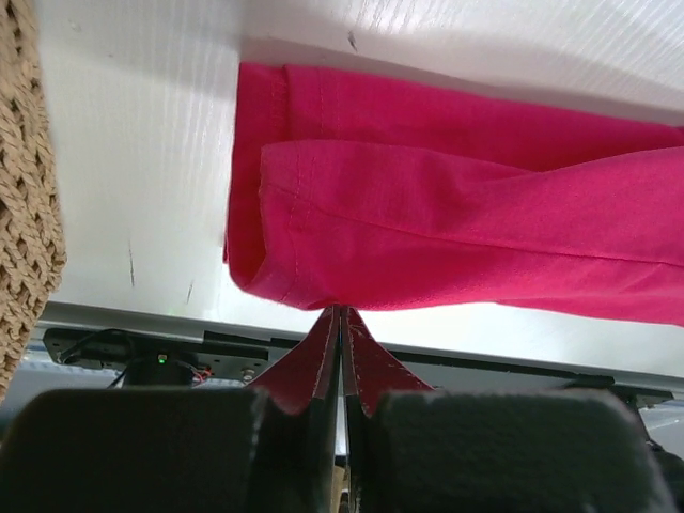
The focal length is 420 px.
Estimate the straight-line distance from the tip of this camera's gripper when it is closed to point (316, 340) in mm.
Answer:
44

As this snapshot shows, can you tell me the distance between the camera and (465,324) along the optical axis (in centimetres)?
40.6

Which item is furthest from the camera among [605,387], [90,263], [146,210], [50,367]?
[605,387]

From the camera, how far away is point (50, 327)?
360 millimetres

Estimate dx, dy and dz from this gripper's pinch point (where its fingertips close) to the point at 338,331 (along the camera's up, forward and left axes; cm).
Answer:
(-0.2, -3.5, 0.0)

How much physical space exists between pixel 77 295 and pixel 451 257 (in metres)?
0.285

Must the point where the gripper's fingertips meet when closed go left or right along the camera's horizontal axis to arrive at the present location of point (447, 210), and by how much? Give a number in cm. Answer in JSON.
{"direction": "right", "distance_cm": 4.7}

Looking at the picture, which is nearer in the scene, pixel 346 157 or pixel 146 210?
pixel 346 157

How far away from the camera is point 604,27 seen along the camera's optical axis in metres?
0.168

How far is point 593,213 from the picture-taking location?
0.200 m

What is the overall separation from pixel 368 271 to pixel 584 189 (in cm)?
11.2

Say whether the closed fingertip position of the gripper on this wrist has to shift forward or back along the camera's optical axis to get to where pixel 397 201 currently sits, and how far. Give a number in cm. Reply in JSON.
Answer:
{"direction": "forward", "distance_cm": 2.9}

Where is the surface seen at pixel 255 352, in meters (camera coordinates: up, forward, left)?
(-0.090, 0.423, 0.088)

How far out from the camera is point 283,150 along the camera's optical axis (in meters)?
0.169

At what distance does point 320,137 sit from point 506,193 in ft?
0.284

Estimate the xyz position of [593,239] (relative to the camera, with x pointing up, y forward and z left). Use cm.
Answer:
(1.1, 20.2, -12.2)

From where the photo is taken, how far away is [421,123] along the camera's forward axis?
190mm

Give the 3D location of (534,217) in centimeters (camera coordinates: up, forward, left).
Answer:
(2.1, 19.1, -8.8)

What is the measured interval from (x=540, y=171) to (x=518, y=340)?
0.943 ft

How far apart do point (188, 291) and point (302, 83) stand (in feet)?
0.671

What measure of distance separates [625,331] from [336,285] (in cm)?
40.8

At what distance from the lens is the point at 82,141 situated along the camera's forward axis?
0.201m

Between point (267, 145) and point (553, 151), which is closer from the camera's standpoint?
point (267, 145)

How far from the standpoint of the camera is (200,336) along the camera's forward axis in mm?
391

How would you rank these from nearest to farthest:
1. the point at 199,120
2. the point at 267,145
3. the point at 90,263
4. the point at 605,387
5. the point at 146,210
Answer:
the point at 267,145 → the point at 199,120 → the point at 146,210 → the point at 90,263 → the point at 605,387

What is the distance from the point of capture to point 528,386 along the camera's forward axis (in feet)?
1.832

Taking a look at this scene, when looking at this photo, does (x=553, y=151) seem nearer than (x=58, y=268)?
Yes
